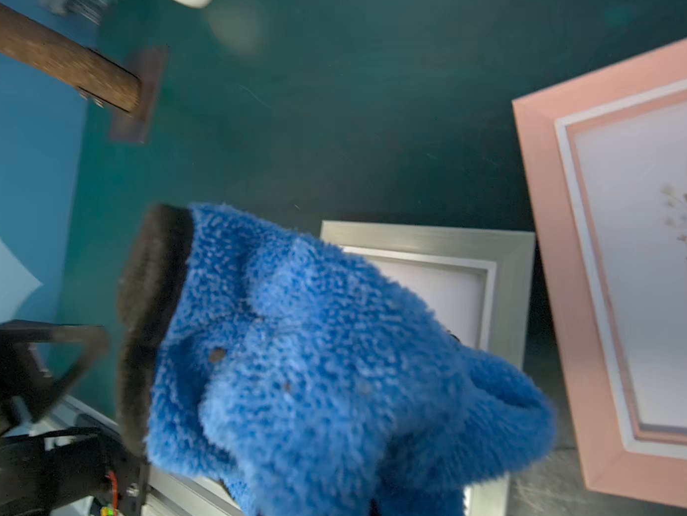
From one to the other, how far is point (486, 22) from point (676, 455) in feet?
0.853

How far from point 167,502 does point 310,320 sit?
1.331ft

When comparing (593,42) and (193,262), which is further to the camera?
(593,42)

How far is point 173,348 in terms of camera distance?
6.9cm

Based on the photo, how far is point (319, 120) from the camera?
0.316 meters

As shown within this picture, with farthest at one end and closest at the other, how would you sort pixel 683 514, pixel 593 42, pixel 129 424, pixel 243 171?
pixel 243 171
pixel 593 42
pixel 683 514
pixel 129 424

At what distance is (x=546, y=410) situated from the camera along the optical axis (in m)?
0.092

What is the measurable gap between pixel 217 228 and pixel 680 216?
0.225 meters

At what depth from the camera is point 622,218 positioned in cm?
19.8

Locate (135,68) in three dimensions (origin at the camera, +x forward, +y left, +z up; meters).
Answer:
(0.528, 0.354, 0.301)

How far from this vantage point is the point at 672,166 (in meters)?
0.192

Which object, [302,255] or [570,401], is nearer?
[302,255]

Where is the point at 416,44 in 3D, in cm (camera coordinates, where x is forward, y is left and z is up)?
(27.9, -5.6, 15.9)

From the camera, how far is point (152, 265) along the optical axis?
0.072m

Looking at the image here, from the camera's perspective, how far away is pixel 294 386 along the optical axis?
0.207 ft

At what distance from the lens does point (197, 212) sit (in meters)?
0.079

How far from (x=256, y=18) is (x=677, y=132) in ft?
1.280

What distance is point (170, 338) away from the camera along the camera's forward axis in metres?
0.068

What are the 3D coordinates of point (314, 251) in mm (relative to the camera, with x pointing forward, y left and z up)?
(77, 7, 2)

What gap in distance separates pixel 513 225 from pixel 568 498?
14.4 centimetres

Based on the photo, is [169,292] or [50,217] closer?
[169,292]

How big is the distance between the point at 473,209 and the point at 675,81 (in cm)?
10.7

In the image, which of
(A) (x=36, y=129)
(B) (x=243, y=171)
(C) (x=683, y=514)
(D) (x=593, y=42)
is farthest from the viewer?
(A) (x=36, y=129)
